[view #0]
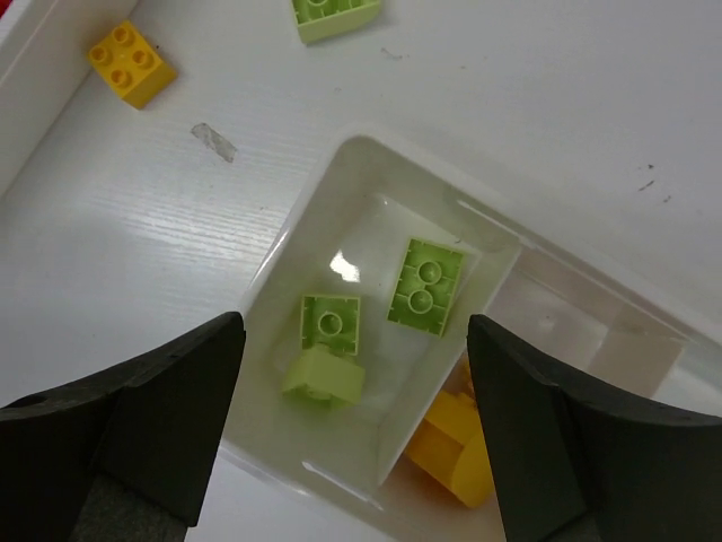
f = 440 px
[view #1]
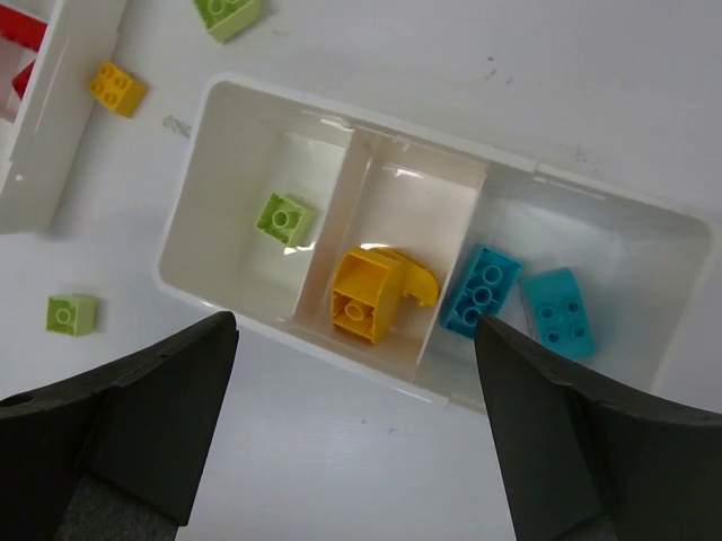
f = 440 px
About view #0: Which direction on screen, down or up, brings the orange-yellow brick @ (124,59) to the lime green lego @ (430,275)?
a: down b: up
a: down
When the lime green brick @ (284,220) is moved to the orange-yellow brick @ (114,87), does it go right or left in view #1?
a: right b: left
b: left
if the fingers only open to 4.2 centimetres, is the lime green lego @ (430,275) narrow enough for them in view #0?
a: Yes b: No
a: Yes
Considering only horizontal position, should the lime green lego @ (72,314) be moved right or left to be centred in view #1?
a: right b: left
a: right
